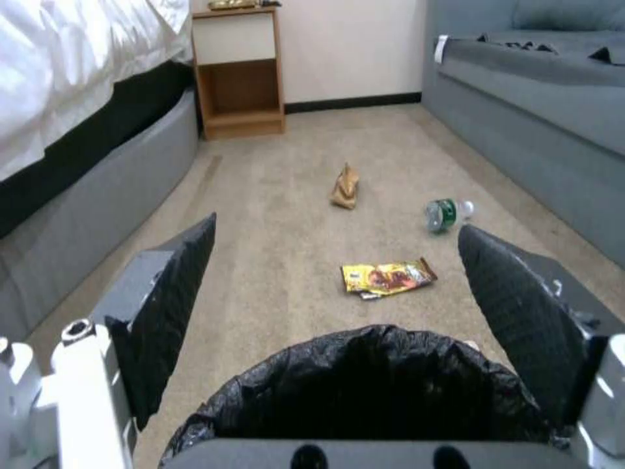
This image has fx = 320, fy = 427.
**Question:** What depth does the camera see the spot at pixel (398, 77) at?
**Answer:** 1.853 m from the camera.

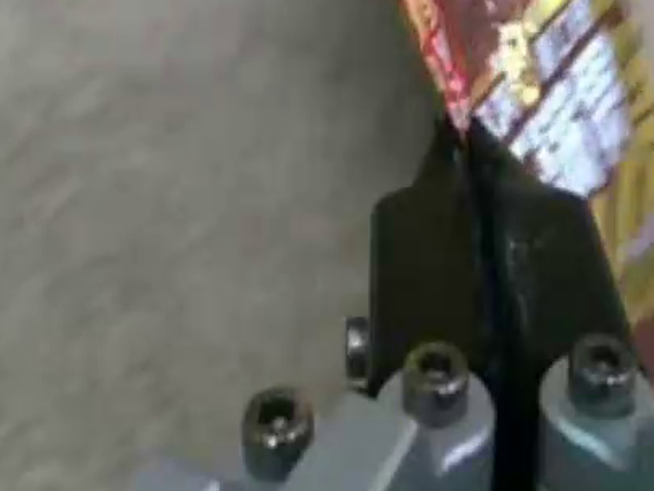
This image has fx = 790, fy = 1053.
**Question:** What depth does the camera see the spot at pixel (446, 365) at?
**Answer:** 0.096 m from the camera.

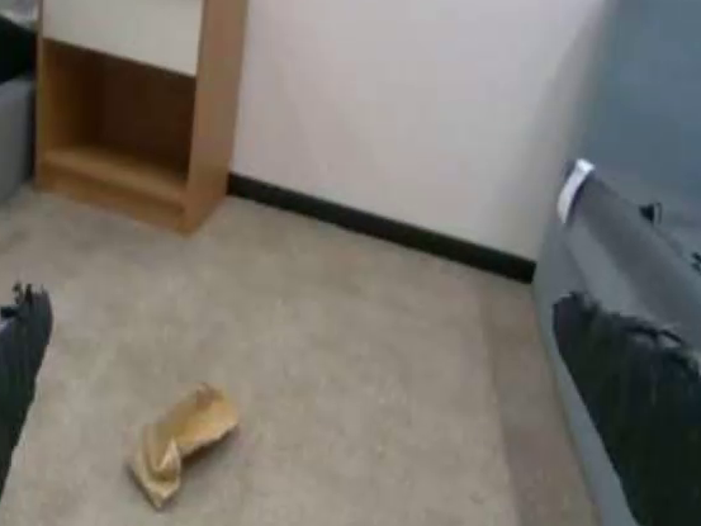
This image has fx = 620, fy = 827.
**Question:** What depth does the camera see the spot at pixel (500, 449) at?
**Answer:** 1.011 m from the camera.

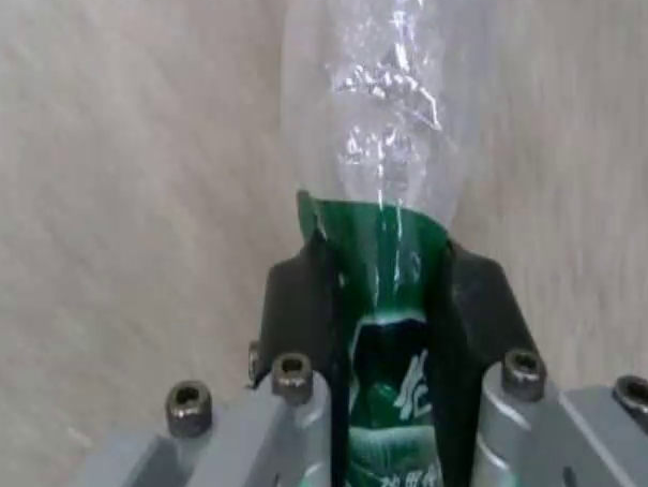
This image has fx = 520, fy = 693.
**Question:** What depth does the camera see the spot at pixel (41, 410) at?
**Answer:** 0.211 m from the camera.

